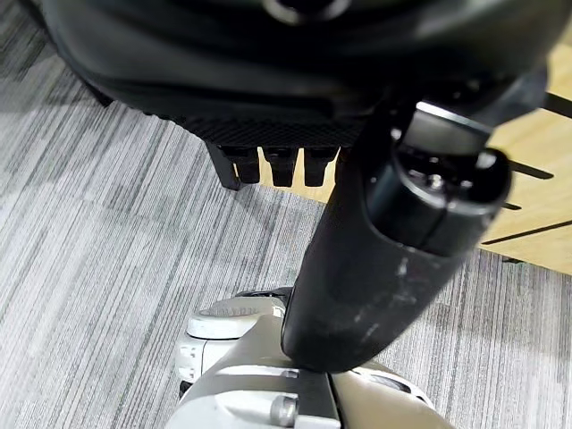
### How far off is pixel <124, 367> from pixel <254, 267>? I need it in centimeters. No need to be exact.
34

### Quick check: how far is pixel <15, 264> from pixel <105, 288>? I need it in centimeters. No need to be exact.
21

### Quick one: depth of pixel <65, 365>? I need it in centimeters. No need to be exact.
57

### Is pixel <254, 267> nearer to the camera than pixel <321, 405>, or the other way round?
pixel <321, 405>

### Measure the straight-line distance from pixel <65, 365> to pixel <321, 405>. I need it in centimeters. No need to be exact.
75

### Find the depth of pixel <124, 367>. I need it in centimeters. No need to be exact.
58

### How far does the camera sit from pixel <51, 398>? I need it in centimeters. No need to be exact.
55

